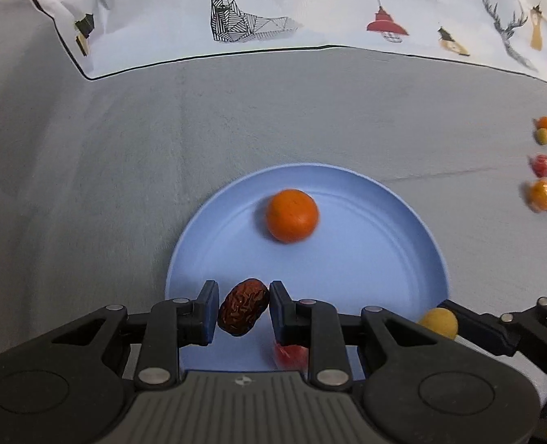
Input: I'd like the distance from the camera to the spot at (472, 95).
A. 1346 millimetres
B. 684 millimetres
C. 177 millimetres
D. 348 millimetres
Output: D
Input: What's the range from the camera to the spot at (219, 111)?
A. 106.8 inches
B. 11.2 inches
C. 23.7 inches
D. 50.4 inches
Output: B
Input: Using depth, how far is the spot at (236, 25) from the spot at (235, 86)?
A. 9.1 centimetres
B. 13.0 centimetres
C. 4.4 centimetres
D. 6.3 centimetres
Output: B
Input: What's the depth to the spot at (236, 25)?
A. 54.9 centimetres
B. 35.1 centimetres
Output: B
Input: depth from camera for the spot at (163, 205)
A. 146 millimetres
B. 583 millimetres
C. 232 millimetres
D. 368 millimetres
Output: C
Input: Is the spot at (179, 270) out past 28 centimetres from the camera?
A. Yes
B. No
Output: B
